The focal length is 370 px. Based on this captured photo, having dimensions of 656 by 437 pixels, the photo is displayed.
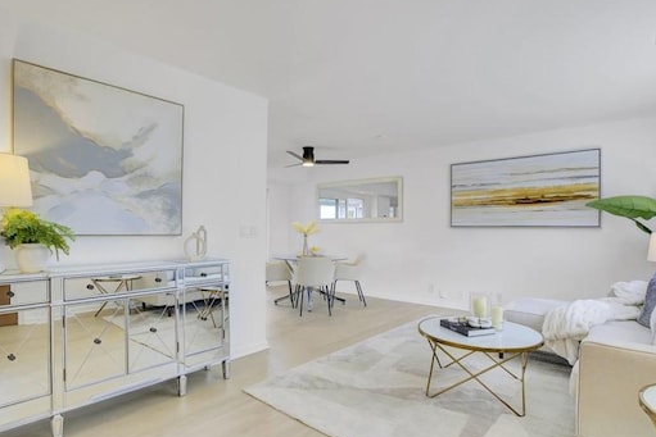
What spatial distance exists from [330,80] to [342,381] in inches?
97.7

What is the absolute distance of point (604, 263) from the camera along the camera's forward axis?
4.41 metres

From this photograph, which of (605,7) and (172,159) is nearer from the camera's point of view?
(605,7)

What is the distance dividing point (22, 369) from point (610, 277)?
5522 millimetres

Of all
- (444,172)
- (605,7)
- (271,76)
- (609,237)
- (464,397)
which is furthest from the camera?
(444,172)

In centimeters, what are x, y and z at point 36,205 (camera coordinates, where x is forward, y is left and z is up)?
(233, 181, 8)

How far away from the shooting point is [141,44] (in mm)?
2669

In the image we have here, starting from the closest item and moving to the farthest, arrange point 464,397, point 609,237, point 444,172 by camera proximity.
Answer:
point 464,397 < point 609,237 < point 444,172

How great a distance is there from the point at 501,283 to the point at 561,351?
242 cm

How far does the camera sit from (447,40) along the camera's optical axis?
2552mm

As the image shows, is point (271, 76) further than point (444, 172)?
No

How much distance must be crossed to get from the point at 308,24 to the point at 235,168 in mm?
1513

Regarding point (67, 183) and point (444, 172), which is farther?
point (444, 172)

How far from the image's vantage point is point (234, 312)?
3.41 m

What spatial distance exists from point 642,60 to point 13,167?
165 inches

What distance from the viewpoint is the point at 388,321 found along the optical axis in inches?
187

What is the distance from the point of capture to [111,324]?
2.32 meters

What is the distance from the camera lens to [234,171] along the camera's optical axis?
3464 millimetres

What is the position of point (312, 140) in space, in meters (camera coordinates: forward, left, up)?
(5.43, 0.22, 1.11)

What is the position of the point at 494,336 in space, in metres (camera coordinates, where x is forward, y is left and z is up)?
(2.52, -1.14, -0.81)

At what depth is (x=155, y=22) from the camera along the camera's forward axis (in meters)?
2.39

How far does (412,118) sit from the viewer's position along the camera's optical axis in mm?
4365

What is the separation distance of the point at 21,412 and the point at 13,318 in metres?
0.50
